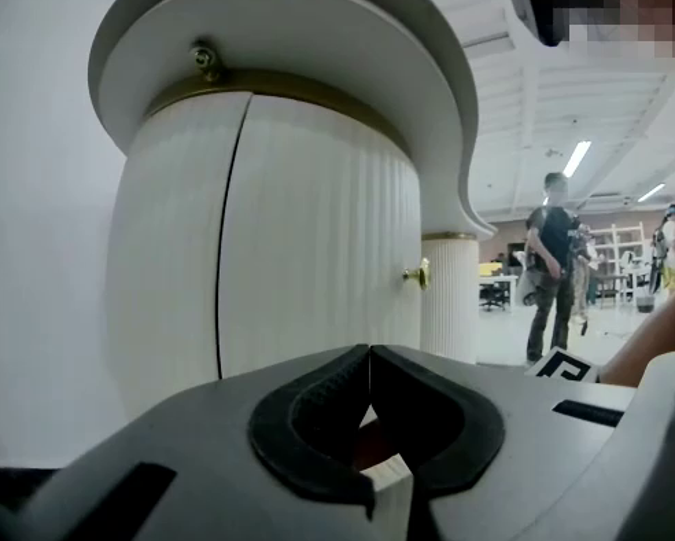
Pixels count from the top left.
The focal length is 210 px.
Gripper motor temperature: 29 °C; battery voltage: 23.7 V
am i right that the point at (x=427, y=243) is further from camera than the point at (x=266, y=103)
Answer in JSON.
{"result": true}
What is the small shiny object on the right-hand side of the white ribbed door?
It is a gold-coloured knob.
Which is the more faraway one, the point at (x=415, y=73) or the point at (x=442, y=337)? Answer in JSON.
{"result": "point at (x=442, y=337)"}
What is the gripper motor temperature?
The gripper motor temperature is 29 °C.
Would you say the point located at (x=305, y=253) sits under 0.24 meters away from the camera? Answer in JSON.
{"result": true}
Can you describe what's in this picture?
A gripper with black-lined jaws is in front of a white, curved cabinet with ribbed doors and gold trim, with people standing in a bright, open workspace behind it.
